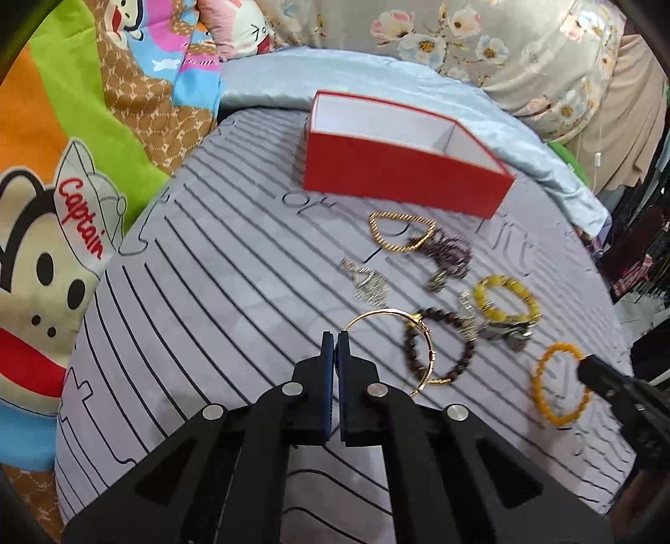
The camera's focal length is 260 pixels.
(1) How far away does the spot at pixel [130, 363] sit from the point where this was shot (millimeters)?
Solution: 122
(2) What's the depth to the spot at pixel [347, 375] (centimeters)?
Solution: 9.0
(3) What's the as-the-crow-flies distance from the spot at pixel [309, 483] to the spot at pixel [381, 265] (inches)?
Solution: 6.5
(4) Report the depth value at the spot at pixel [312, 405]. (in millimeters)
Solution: 74
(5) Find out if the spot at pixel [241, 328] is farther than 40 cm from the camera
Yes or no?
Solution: no
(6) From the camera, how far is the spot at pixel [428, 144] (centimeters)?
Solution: 37.1
